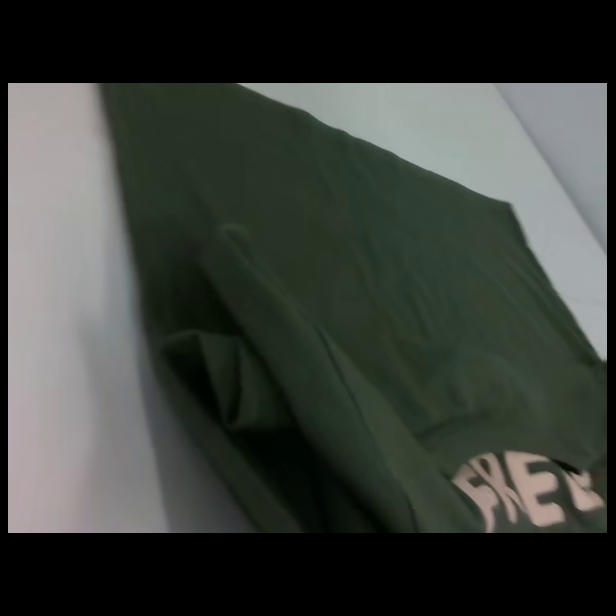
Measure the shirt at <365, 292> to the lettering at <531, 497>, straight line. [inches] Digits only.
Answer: 6.8
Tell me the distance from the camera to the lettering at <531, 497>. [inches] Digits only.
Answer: 15.1
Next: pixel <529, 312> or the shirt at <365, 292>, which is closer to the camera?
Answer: shirt at <365, 292>
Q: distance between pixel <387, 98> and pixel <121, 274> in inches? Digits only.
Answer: 19.4
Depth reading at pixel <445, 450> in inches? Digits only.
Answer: 14.0
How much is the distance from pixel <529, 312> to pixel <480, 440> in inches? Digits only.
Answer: 8.7
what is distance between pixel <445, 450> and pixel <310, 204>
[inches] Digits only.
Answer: 7.7
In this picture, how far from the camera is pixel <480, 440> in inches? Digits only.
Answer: 15.1
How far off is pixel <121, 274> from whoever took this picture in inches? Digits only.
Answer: 10.8
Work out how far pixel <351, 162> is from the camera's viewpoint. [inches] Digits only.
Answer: 20.2
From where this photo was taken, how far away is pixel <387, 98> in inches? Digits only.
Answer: 26.6
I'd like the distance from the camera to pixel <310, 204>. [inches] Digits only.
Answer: 16.8
